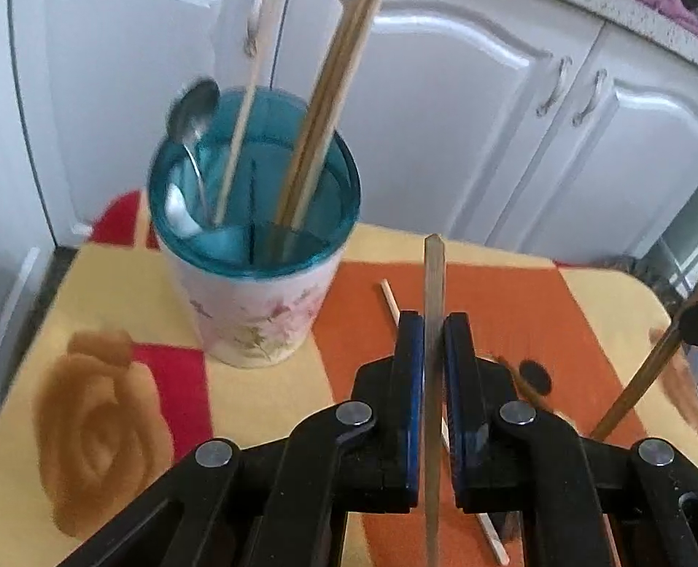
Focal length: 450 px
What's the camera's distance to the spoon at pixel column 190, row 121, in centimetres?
23.2 cm.
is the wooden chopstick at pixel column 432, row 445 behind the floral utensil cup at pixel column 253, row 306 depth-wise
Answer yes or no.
No.
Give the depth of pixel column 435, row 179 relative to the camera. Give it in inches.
28.5 in.
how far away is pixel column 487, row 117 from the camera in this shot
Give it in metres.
0.626 m.
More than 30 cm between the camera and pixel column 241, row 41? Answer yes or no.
Yes.
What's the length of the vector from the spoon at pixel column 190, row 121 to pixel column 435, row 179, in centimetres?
55.3 cm.
